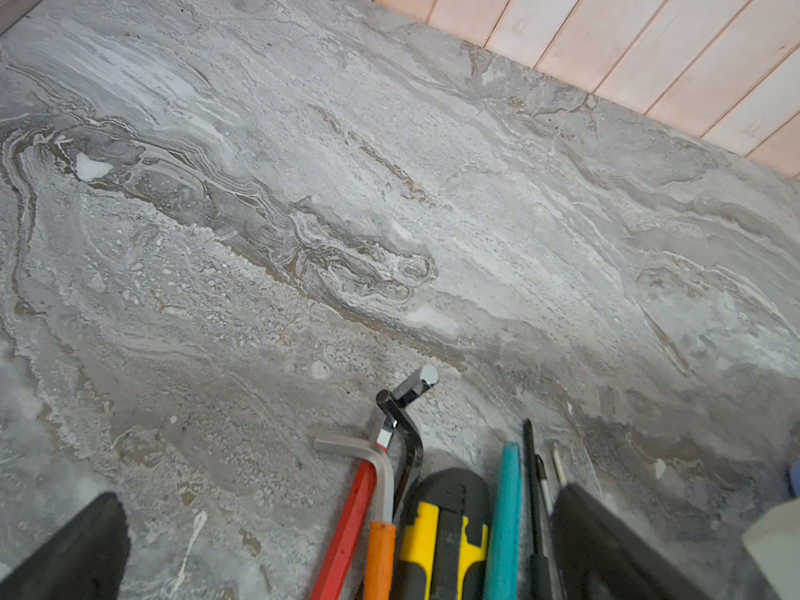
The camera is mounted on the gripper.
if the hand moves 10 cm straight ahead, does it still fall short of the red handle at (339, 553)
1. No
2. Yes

1.

